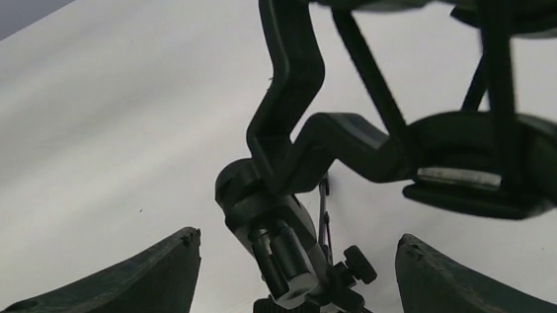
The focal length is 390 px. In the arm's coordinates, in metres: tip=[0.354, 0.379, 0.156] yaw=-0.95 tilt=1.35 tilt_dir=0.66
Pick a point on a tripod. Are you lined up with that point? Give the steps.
Tripod: pixel (339, 300)
Going straight down, the gripper lands at: (295, 240)
Offset right in the image ≈ 0.011 m
Offset up in the image ≈ -0.012 m
Image right, in the arm's axes = (cos(yaw), sin(yaw)) = (cos(-0.95), sin(-0.95)) = (0.582, -0.813)
Image up, in the arm's axes = (-sin(yaw), cos(yaw)) = (0.813, 0.582)
Move = offset right × image right + offset up × image up = 0.011 × (0.582, -0.813) + (-0.012) × (0.813, 0.582) = (-0.003, -0.016) m
Goal = tip + move = (0.354, 0.379) + (-0.003, -0.016) = (0.351, 0.363) m
Distance to move = √((-0.003)² + (-0.016)²) = 0.016 m
Lined up (within 0.02 m)? 0.016 < 0.02, so yes
